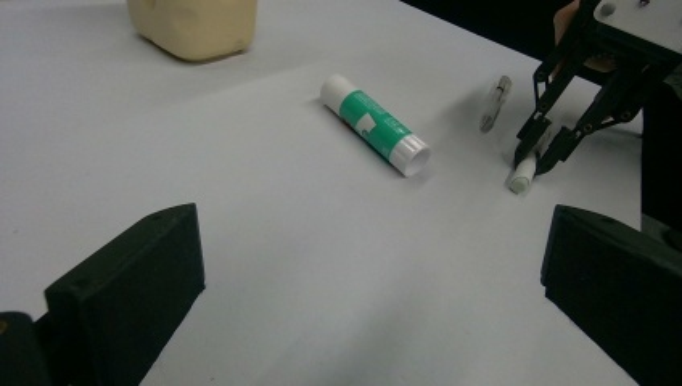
**Question:** At what distance from the camera does the surface at (x=328, y=158) appear? A rough figure will do. Tell me briefly.
**Answer:** Estimated at 24 cm.

**Question:** Length of the straight line joining the surface at (x=444, y=322) and the surface at (x=480, y=169)? A rough figure will do. Tell me briefly.
**Answer:** Looks like 14 cm.

**Question:** The surface at (x=568, y=105) closer than the surface at (x=79, y=45)? Answer yes or no.
**Answer:** no

**Question:** hey which is further back, the surface at (x=480, y=169) or the surface at (x=282, y=150)
Tell me briefly.
**Answer:** Looks like the surface at (x=480, y=169).

**Question:** Give the depth of the surface at (x=419, y=182) relative to the camera. A rough figure will do. Tell me briefly.
**Answer:** Looks like 24 cm.

**Question:** The surface at (x=444, y=322) is how far from the camera? A rough figure will do. Tell me briefly.
**Answer:** Depth: 17 cm.

